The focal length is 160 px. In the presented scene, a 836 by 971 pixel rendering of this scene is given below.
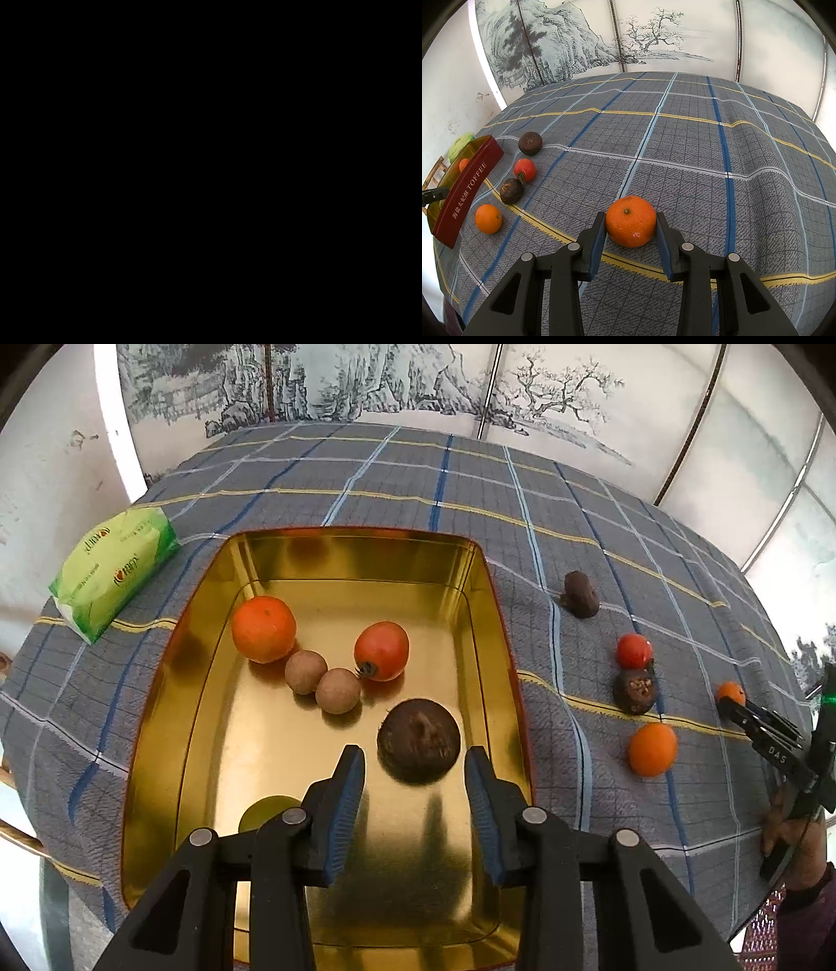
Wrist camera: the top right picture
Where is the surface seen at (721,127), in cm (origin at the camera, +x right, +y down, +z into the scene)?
(13.9, -7.3, 20.6)

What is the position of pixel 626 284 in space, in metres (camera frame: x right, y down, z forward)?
(-0.002, 0.081, 0.097)

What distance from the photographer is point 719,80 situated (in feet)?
1.226

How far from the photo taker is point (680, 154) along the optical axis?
0.178m

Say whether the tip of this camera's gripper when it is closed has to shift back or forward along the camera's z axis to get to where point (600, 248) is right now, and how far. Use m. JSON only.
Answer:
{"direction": "back", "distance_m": 0.038}

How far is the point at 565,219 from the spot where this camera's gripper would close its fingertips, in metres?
0.063

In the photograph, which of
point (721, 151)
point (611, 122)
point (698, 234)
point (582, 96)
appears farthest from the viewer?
point (582, 96)

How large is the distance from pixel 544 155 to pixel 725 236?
248 mm

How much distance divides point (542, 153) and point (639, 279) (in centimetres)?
21.8

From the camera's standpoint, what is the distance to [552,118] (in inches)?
12.02

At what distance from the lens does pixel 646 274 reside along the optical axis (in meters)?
0.102

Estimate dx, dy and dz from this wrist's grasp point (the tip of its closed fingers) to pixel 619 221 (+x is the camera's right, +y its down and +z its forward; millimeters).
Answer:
(-8, -5, -25)

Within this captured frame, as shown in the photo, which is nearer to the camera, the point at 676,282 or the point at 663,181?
the point at 676,282

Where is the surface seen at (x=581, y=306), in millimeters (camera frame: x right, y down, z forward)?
(-37, 100, 86)

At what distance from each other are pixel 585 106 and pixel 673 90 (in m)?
0.200

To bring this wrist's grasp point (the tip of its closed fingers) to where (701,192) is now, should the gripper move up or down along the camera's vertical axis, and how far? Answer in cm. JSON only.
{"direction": "up", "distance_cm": 2.0}

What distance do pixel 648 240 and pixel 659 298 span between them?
0.046 meters

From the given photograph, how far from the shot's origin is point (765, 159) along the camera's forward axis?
130 millimetres

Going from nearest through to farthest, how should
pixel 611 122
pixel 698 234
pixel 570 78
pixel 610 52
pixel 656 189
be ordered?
pixel 698 234, pixel 656 189, pixel 611 122, pixel 610 52, pixel 570 78

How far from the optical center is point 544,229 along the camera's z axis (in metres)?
0.135

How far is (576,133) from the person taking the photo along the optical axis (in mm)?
239

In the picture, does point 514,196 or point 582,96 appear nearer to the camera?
point 514,196

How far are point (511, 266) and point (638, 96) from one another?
360 mm

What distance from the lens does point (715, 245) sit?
0.348 ft

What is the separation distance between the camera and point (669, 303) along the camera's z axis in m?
0.083

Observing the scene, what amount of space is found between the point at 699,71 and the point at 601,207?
63.8cm

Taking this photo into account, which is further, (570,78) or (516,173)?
(570,78)
